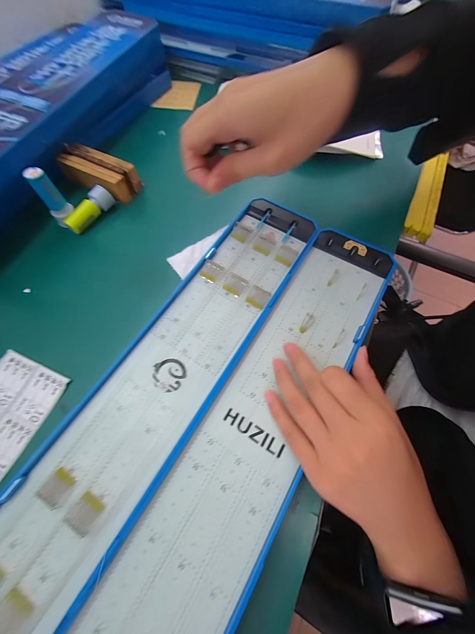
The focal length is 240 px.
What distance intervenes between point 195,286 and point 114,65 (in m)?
0.331

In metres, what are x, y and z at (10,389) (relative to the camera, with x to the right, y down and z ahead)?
(-0.198, 0.063, 0.206)

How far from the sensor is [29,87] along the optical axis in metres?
0.272

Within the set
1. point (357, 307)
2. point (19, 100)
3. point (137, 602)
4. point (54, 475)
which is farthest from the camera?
point (19, 100)

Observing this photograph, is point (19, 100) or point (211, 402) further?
point (19, 100)

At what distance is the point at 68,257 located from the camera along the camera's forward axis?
28.1 cm

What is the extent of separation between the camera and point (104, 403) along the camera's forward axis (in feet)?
0.648

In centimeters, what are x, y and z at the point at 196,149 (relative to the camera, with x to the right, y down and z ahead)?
(-3.1, -12.6, 17.8)

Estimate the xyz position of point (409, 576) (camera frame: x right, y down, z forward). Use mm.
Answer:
(108, 163, 149)

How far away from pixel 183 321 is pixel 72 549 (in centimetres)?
17.8

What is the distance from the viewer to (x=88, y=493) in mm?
173

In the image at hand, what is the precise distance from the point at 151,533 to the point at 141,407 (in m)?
0.085

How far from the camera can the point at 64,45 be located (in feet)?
1.025

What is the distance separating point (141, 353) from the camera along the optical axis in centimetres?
21.6

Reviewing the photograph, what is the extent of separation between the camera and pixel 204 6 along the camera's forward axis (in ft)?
1.223

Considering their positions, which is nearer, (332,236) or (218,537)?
(218,537)

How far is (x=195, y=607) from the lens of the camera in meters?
0.149

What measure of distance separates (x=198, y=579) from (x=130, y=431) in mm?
106

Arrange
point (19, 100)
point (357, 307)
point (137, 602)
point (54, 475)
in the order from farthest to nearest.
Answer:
point (19, 100) > point (357, 307) > point (54, 475) > point (137, 602)

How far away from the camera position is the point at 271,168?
0.576 feet

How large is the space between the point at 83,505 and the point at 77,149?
1.222 feet

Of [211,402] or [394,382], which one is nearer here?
[211,402]

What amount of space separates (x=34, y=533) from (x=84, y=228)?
0.917 feet
